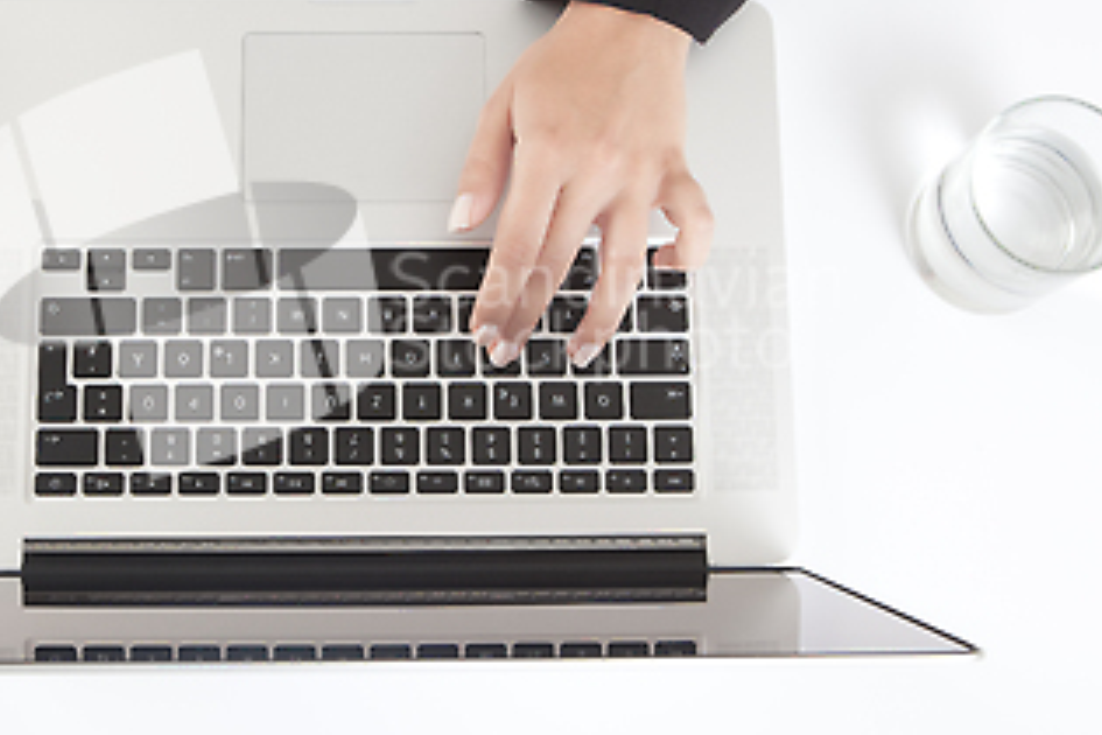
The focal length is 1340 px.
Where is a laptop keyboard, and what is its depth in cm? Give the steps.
Location: (341, 383)
Edges: (40, 362), (690, 397)
Size in pixels = sqrt((690 - 40)**2 + (397 - 362)**2) = 651 px
Physical size ~ 26.3 cm
Distance = focal length * physical size / size in pixels = 1340 * 26.3 / 651 = 54.1 cm
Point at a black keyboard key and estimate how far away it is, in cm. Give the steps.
Location: (383, 267)
Edges: (278, 267), (484, 267)
Size in pixels = 484 - 278 = 206 px
Physical size ~ 8.5 cm
Distance = focal length * physical size / size in pixels = 1340 * 8.5 / 206 = 55.3 cm
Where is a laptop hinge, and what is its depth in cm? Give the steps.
Location: (365, 568)
Edges: (22, 568), (701, 568)
Size in pixels = 701 - 22 = 679 px
Physical size ~ 26.3 cm
Distance = focal length * physical size / size in pixels = 1340 * 26.3 / 679 = 51.9 cm
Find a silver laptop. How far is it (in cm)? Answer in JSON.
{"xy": [334, 369], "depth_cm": 54.1}
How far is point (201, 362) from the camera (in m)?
0.54
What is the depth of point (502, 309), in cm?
53.4
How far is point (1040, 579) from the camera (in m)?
0.55
